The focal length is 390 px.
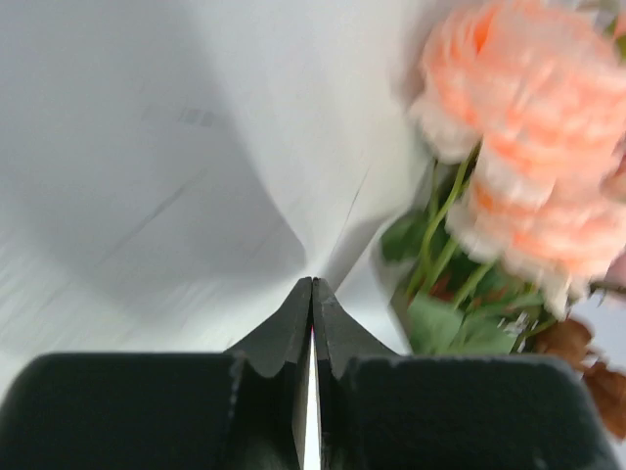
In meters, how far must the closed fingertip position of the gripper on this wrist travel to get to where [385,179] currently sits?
0.053

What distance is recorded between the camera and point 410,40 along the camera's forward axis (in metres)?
0.131

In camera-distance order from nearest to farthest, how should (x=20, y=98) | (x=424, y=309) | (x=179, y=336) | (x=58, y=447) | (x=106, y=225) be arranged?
(x=58, y=447), (x=20, y=98), (x=106, y=225), (x=179, y=336), (x=424, y=309)

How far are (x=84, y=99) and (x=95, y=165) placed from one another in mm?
15

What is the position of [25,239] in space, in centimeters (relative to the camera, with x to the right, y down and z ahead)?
(-6.8, 0.0, 8.9)

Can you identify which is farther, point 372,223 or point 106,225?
point 372,223

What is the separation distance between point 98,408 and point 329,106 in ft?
0.367

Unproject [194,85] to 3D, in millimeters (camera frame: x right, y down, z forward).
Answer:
(-30, -39, 96)

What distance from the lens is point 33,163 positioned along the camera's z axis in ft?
0.275

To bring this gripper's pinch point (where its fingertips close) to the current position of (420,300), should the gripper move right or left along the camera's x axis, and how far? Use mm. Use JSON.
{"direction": "right", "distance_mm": 44}

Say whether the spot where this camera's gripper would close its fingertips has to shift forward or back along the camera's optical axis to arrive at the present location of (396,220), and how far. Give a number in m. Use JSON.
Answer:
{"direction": "forward", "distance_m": 0.023}

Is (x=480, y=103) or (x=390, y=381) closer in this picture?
(x=390, y=381)

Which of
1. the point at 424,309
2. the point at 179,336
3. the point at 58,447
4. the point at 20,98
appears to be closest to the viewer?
the point at 58,447

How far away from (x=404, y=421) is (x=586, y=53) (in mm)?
148

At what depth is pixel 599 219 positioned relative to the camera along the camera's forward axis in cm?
14.1

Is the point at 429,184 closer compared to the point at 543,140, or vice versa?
the point at 543,140

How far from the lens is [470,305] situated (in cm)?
16.3

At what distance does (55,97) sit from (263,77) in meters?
0.051

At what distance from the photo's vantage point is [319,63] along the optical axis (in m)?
0.115

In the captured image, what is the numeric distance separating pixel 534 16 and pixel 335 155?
3.22 inches

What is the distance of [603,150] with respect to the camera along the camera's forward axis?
0.438 feet

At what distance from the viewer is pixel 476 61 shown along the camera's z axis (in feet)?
0.418

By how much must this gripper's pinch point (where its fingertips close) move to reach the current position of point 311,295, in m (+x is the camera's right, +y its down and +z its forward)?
(0.001, 0.000, -0.026)

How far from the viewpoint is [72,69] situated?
0.079m

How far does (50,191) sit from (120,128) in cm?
2.1

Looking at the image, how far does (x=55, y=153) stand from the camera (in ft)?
0.279

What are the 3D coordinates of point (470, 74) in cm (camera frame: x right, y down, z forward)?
(5.3, -5.6, 12.8)
